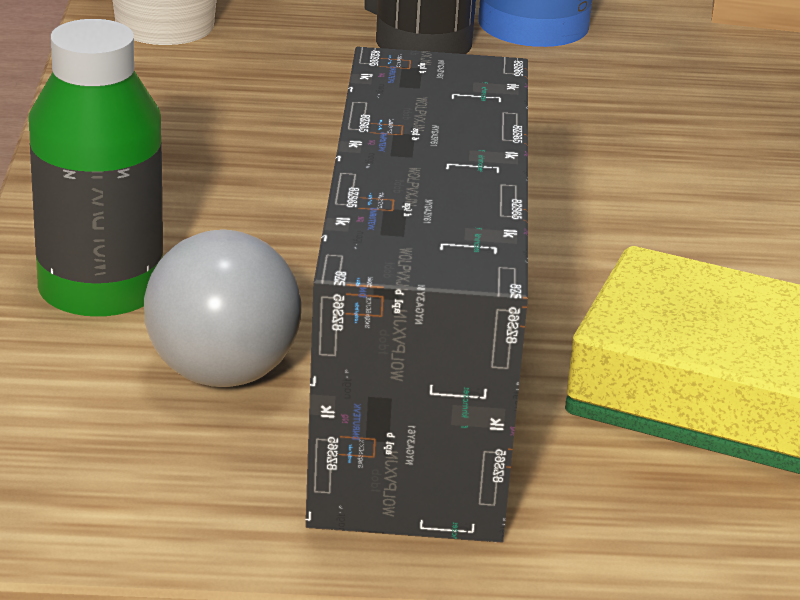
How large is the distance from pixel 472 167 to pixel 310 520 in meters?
0.131

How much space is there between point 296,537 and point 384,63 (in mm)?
189

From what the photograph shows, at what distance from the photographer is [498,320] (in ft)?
1.992

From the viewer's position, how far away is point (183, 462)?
26.86 inches

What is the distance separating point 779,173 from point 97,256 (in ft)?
1.050

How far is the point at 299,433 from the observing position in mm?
700

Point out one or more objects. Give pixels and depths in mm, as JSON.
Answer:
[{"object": "ball", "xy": [222, 308], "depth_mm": 686}, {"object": "bottle", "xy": [95, 173], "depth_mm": 725}]

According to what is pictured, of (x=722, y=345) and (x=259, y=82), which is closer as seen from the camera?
(x=722, y=345)

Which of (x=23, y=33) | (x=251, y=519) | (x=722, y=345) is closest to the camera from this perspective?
(x=251, y=519)

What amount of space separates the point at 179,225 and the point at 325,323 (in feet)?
0.730

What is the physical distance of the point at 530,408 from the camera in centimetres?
72.0

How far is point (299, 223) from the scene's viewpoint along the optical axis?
82.6 centimetres

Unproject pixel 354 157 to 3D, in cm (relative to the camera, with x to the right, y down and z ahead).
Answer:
(-1.5, -4.8, 67.2)

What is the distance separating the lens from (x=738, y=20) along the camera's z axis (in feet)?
3.349

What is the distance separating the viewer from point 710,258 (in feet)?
2.686

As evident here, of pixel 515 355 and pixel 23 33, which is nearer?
pixel 515 355

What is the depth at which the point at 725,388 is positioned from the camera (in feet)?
2.256

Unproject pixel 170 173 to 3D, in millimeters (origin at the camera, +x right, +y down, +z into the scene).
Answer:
(-99, -55, 857)
